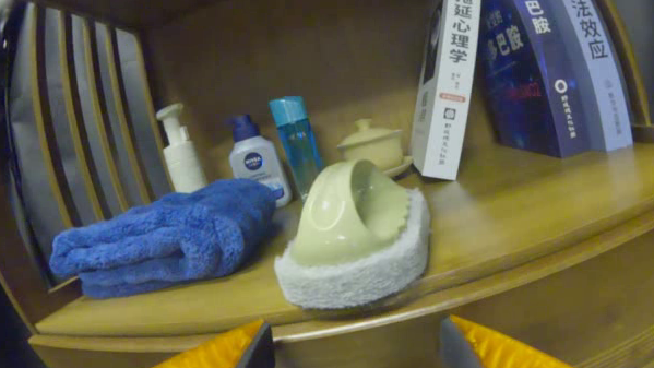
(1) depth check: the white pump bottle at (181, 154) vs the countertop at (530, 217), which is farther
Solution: the white pump bottle
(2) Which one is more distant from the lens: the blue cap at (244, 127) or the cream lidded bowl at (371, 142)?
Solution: the blue cap
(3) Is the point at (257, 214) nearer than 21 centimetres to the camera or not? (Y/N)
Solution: N
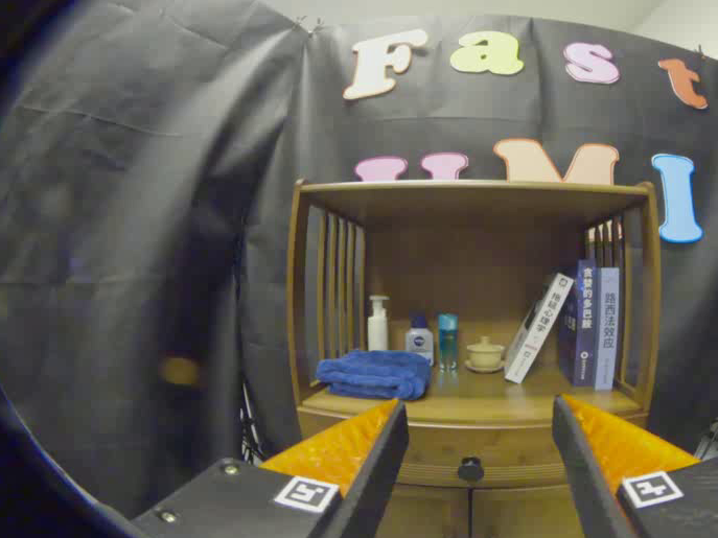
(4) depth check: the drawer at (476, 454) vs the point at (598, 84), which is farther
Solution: the point at (598, 84)
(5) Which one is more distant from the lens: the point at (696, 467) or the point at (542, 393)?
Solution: the point at (542, 393)
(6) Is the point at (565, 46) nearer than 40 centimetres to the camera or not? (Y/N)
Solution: N
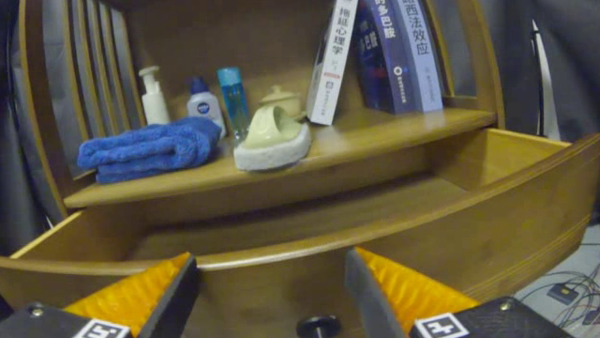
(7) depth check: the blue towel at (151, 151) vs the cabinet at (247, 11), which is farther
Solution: the cabinet
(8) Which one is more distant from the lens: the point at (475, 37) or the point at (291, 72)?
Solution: the point at (291, 72)
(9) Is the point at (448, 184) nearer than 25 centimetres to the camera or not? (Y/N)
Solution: N
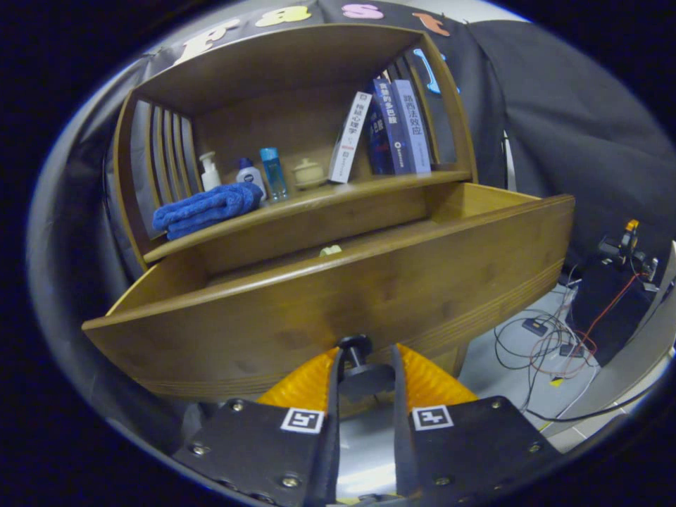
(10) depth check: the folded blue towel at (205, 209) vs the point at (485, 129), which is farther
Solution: the point at (485, 129)
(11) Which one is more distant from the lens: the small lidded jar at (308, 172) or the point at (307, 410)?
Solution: the small lidded jar at (308, 172)
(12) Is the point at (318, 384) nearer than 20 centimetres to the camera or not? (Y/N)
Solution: Y
